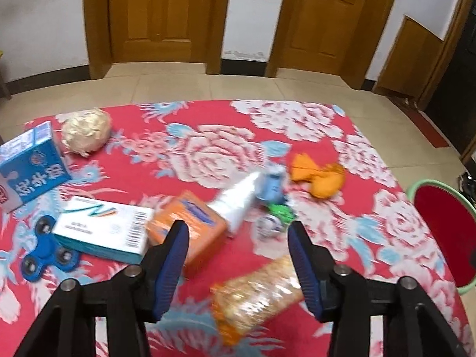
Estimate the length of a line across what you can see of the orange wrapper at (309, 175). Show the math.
Real span: about 6.5 cm
Endpoints: (288, 169), (343, 185)
Span in the image = sqrt((343 - 288)^2 + (185 - 169)^2) = 57 px
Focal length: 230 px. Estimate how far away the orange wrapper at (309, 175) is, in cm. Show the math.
Distance from the camera = focal length * real span / span in the image = 230 * 6.5 / 57 = 26.2 cm
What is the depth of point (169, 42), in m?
1.57
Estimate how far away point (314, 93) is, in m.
1.67
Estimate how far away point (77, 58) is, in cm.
125.3
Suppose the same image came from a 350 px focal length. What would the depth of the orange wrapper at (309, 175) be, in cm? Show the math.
Distance from the camera = focal length * real span / span in the image = 350 * 6.5 / 57 = 39.9 cm
